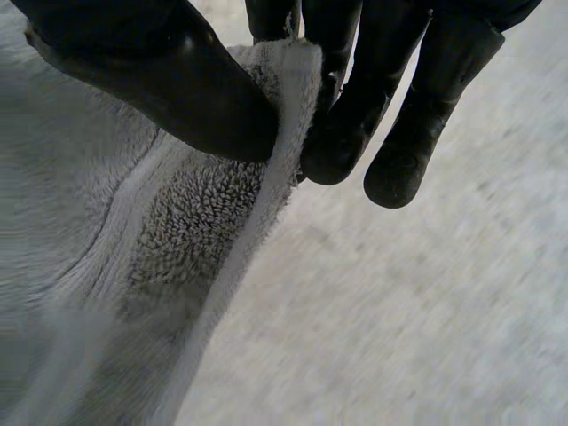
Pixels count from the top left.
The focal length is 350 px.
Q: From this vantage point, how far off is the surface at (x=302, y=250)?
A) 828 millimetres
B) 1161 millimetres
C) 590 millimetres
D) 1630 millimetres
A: C
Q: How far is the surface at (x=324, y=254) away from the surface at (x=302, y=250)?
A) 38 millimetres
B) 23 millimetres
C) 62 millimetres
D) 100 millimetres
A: A
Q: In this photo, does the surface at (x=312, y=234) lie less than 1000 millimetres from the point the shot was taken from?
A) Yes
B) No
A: A
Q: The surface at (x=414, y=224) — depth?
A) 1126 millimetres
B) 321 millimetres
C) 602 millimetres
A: C
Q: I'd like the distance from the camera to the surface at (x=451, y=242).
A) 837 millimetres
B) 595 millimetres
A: B
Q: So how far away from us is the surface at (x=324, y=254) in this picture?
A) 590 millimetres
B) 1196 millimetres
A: A
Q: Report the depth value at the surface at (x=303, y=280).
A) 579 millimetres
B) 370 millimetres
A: A
